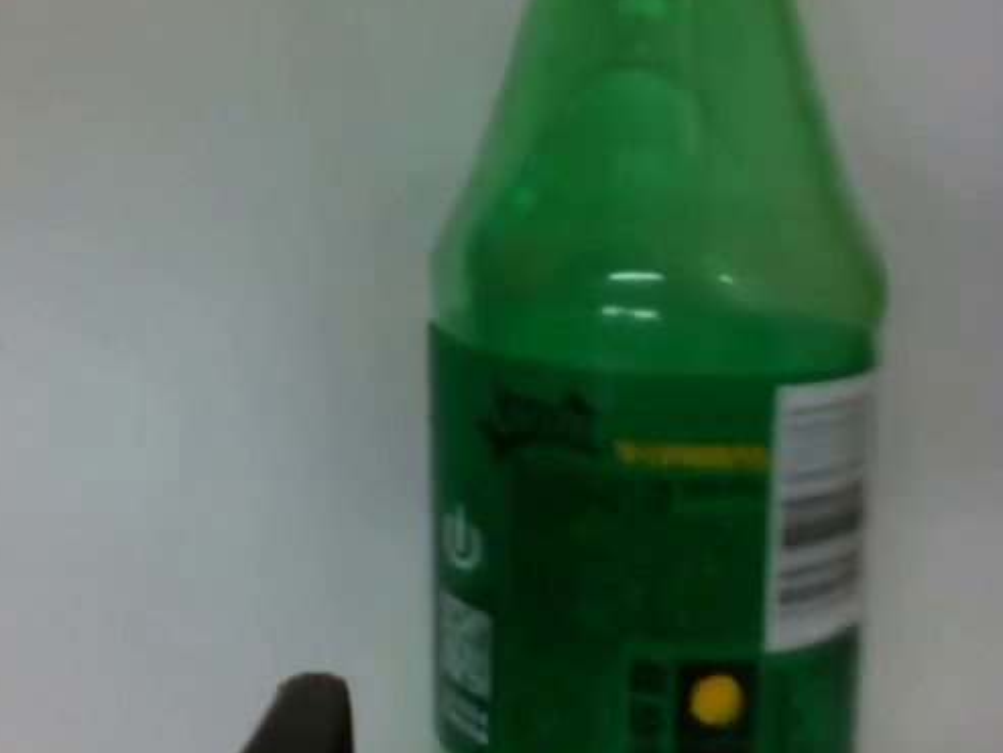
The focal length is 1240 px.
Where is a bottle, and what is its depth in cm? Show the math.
Position in the image: (662, 281)
Edges: (432, 382), (873, 382)
Apparent span = 873 - 432 = 441 px
True span: about 5.7 cm
Depth = focal length * true span / apparent span = 1240 * 5.7 / 441 = 16.0 cm
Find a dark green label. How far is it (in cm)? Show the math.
Position in the image: (647, 536)
Edges: (436, 578), (857, 595)
Apparent span = sqrt((857 - 436)^2 + (595 - 578)^2) = 421 px
True span: about 5.6 cm
Depth = focal length * true span / apparent span = 1240 * 5.6 / 421 = 16.5 cm
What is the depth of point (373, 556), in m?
0.211
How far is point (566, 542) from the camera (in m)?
0.155
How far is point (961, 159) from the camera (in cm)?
20.2
